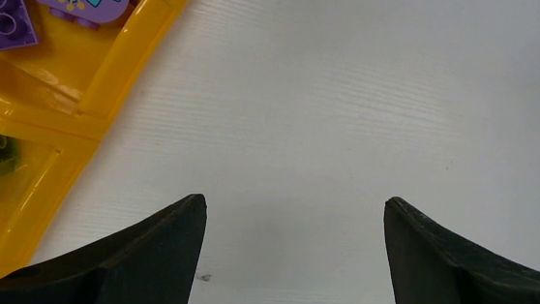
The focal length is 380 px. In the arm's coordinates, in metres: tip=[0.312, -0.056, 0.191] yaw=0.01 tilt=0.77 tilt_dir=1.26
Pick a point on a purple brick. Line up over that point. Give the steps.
Purple brick: at (17, 33)
Spot straight below the gripper: (239, 148)
Offset right in the picture ≈ -0.142 m
Offset up in the picture ≈ 0.082 m
Picture right, in the arm's axes = (cos(yaw), sin(yaw)) = (cos(0.01), sin(0.01)) = (1.000, 0.010)
Picture up, in the arm's axes = (-sin(yaw), cos(yaw)) = (-0.010, 1.000)
Move = offset right × picture right + offset up × picture up = -0.142 × (1.000, 0.010) + 0.082 × (-0.010, 1.000) = (-0.143, 0.081) m
New position = tip + move = (0.312, -0.056) + (-0.143, 0.081) = (0.169, 0.025) m
Distance to move = √((-0.143)² + 0.081²) = 0.164 m
Lined up already (within 0.02 m)? 0.164 ≥ 0.02, so no
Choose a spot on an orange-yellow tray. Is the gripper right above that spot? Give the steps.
Orange-yellow tray: at (65, 86)
Spot straight below the gripper: (239, 148)
Offset right in the picture ≈ -0.125 m
Offset up in the picture ≈ 0.049 m
Picture right, in the arm's axes = (cos(yaw), sin(yaw)) = (cos(0.01), sin(0.01)) = (1.000, 0.010)
Picture up, in the arm's axes = (-sin(yaw), cos(yaw)) = (-0.010, 1.000)
Move = offset right × picture right + offset up × picture up = -0.125 × (1.000, 0.010) + 0.049 × (-0.010, 1.000) = (-0.125, 0.048) m
New position = tip + move = (0.312, -0.056) + (-0.125, 0.048) = (0.187, -0.008) m
Distance to move = √((-0.125)² + 0.048²) = 0.134 m
Lined up (within 0.02 m)? 0.134 ≥ 0.02, so no
